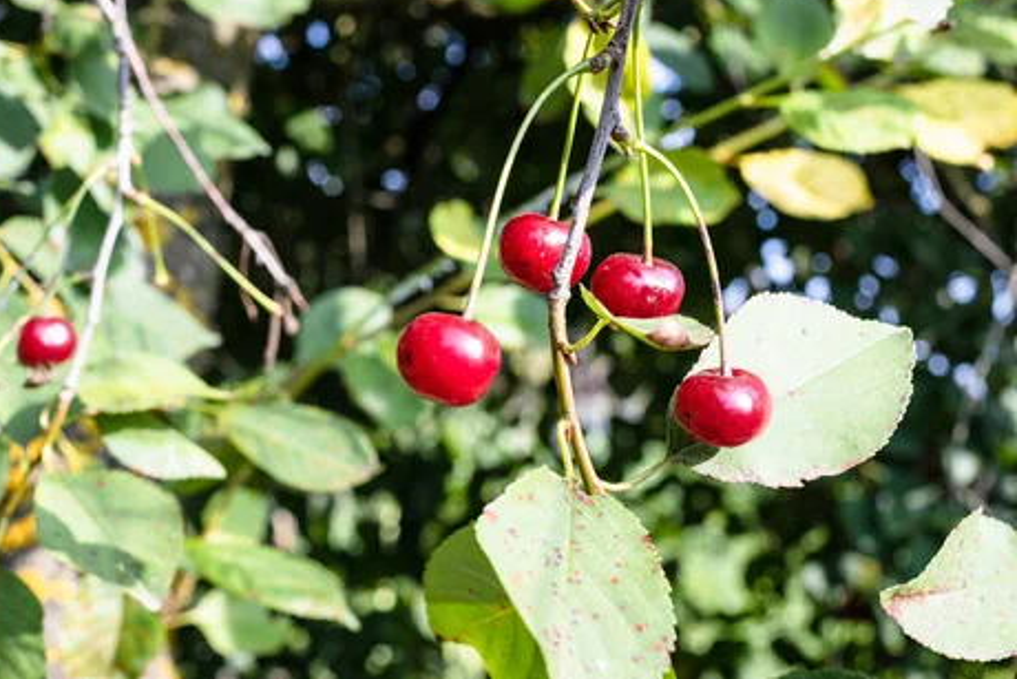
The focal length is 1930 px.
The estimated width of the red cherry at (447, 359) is 1.8 centimeters.
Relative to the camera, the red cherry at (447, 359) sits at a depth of 34.1 centimeters.
